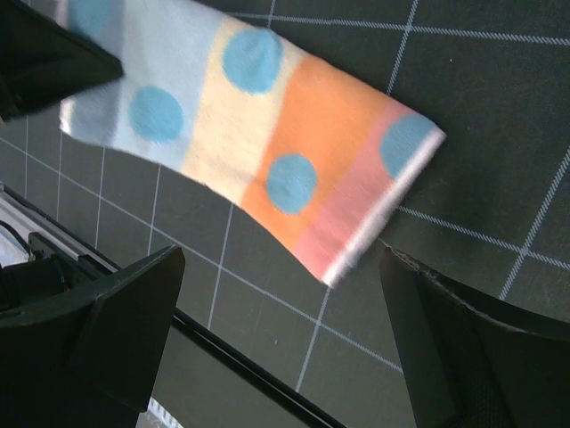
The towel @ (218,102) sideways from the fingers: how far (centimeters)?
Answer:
The arm's lateral step to align the jaws with the towel @ (218,102) is 4.7 centimeters to the left.
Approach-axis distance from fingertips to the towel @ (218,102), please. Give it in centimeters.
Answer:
Looking down the gripper's axis, the fingertips are behind the towel @ (218,102) by 14.3 centimeters.
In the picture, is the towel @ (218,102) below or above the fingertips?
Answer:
The towel @ (218,102) appears above the fingertips in the picture.
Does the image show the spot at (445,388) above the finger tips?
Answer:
No.
